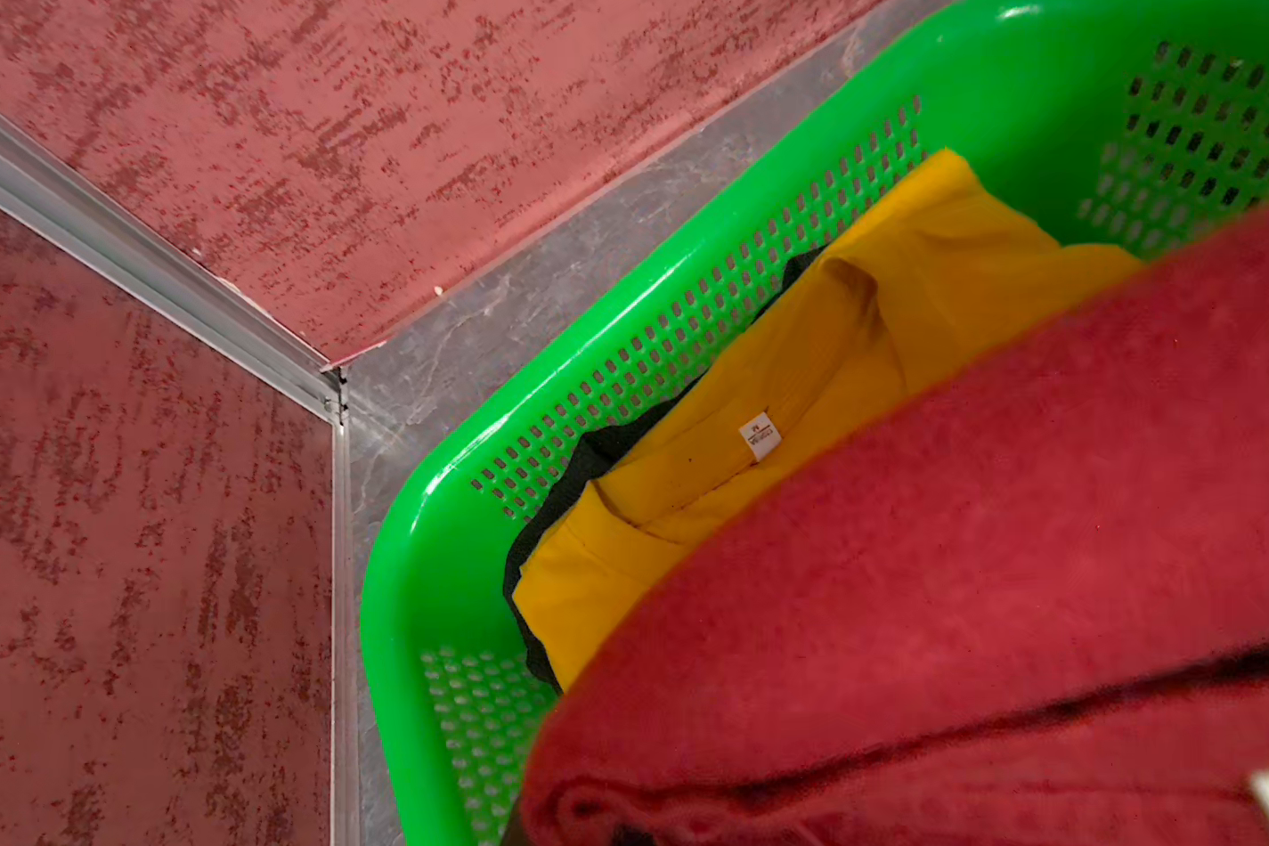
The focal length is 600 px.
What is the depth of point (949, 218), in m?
0.255
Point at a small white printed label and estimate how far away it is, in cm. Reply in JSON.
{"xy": [762, 437], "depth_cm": 27.7}
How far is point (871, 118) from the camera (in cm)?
24.8
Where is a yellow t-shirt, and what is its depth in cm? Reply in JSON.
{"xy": [947, 273], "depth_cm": 25.0}
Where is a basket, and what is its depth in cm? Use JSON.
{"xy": [1142, 92], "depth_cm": 22.0}
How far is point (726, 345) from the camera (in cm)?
29.0
